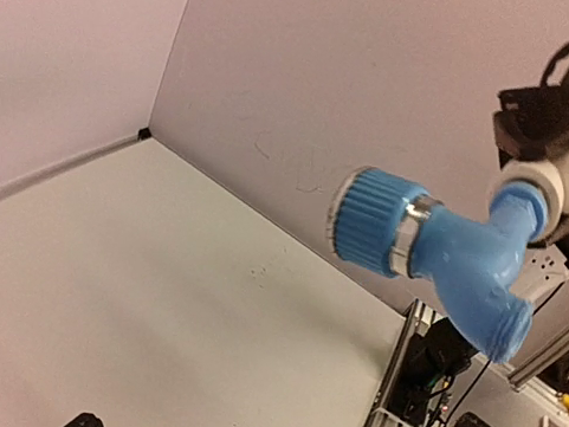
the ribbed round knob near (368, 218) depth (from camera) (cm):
13.2
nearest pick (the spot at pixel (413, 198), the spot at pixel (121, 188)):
spot at pixel (413, 198)
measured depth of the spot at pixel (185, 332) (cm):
56.2
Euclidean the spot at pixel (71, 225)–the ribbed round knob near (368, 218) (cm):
62.6
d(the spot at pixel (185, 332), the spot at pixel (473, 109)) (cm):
58.7
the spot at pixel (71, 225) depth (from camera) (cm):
62.1
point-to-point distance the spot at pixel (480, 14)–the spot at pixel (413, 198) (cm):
59.8
